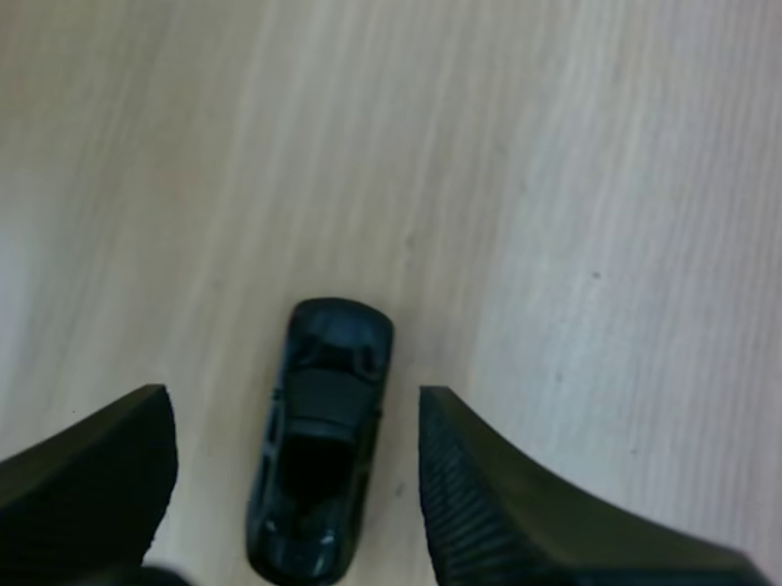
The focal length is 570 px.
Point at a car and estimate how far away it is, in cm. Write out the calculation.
Location: (321, 470)
Endpoints: (265, 434), (373, 455)
Apparent size = √((373 − 265)² + (455 − 434)²) = 110 px
Actual size ≈ 2.6 cm
Distance = focal length × actual size / apparent size = 570 × 2.6 / 110 = 13.5 cm
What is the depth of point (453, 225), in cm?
15.9
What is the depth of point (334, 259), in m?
0.157
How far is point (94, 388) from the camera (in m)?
0.152
